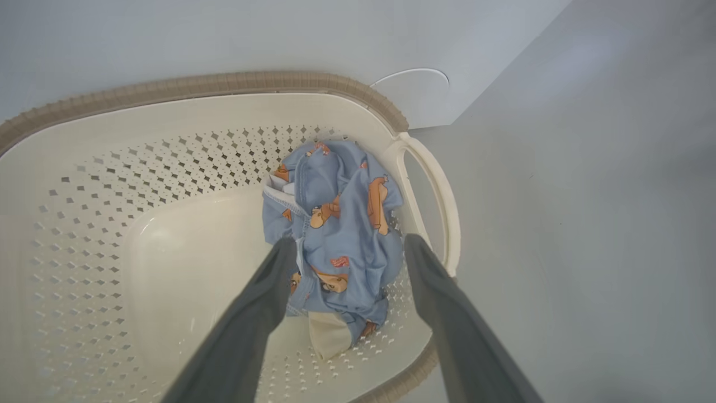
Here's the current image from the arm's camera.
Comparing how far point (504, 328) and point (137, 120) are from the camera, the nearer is point (137, 120).
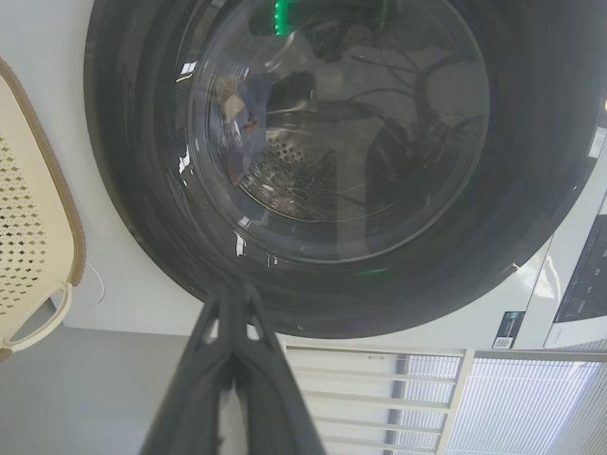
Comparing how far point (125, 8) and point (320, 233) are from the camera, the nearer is point (125, 8).
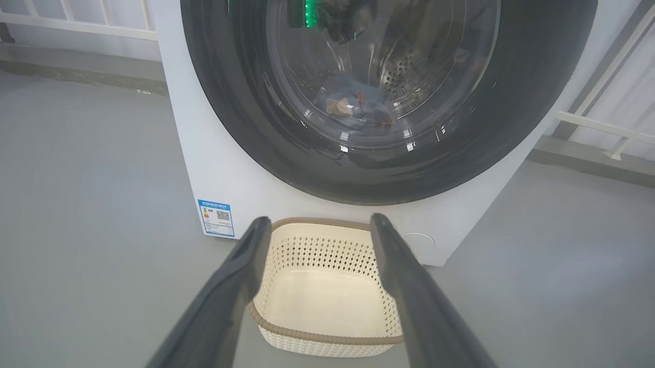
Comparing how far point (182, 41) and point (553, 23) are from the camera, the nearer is point (553, 23).
